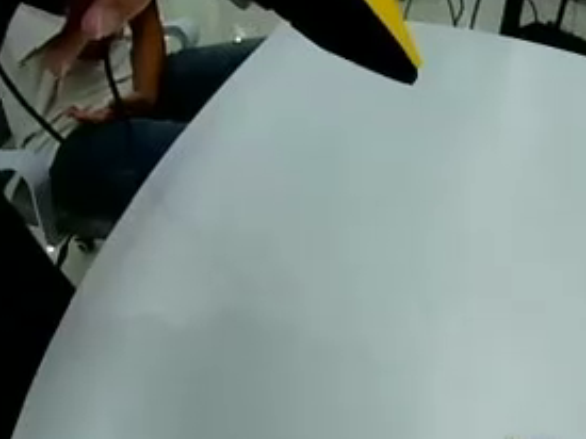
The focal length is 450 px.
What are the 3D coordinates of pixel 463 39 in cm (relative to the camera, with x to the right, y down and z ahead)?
(19.0, -22.3, 48.2)

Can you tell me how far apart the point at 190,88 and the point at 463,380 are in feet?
2.67

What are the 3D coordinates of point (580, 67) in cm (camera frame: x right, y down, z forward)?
(32.8, -19.9, 44.0)

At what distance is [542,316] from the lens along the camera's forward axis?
0.21m

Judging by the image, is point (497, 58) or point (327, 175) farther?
point (497, 58)

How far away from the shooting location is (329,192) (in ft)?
0.99

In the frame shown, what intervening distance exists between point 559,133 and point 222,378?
13.07 inches

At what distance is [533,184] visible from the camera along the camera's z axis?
292mm

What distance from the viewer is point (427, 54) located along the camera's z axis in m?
0.45

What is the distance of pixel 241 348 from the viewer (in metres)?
0.23

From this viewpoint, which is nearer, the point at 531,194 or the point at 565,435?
the point at 565,435

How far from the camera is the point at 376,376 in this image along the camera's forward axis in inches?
8.04

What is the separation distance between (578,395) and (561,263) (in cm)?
9.0

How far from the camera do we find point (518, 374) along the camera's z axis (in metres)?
0.19

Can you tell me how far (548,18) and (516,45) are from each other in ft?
9.29

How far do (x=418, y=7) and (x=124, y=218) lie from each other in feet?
9.36

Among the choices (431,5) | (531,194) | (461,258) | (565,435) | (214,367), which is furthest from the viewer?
(431,5)

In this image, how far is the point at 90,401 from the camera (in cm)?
21.2

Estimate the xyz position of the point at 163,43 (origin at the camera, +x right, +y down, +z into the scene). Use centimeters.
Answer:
(-29.5, -37.9, 89.6)

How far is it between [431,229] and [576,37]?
2763 millimetres

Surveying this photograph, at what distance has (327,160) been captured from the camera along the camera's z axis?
1.069ft

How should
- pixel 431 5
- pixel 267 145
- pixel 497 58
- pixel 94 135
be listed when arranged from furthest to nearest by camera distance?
1. pixel 431 5
2. pixel 94 135
3. pixel 497 58
4. pixel 267 145

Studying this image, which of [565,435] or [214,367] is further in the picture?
[214,367]
